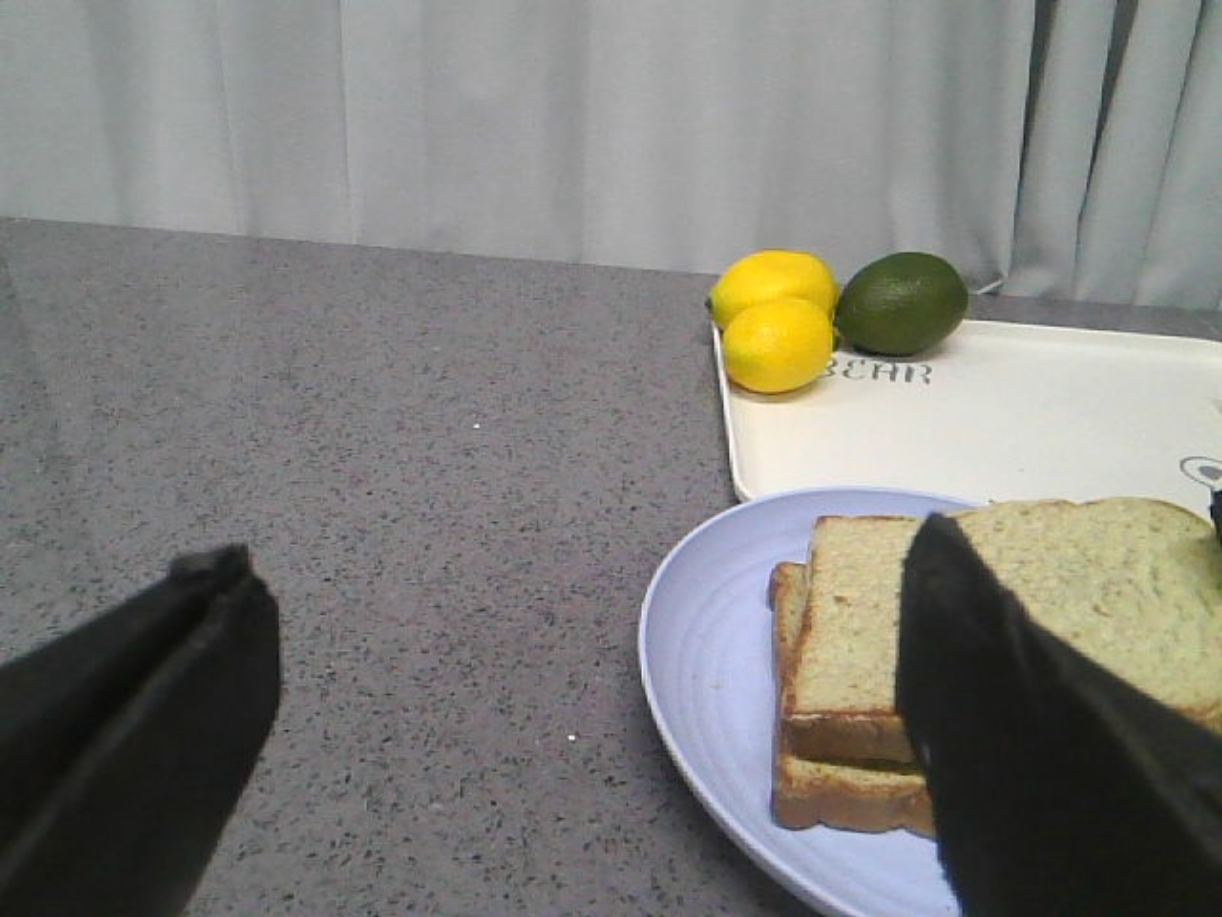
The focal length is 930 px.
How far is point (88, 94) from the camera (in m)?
0.703
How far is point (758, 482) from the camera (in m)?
0.486
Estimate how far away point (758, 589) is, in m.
0.394
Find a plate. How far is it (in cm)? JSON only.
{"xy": [707, 652], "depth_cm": 36.3}
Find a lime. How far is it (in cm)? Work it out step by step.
Pixel: (902, 304)
Edges: (837, 305), (967, 305)
Size in pixels = 967 - 837 = 130 px
Actual size: about 8.2 cm
Depth = focal length * actual size / size in pixels = 930 * 8.2 / 130 = 58.7 cm
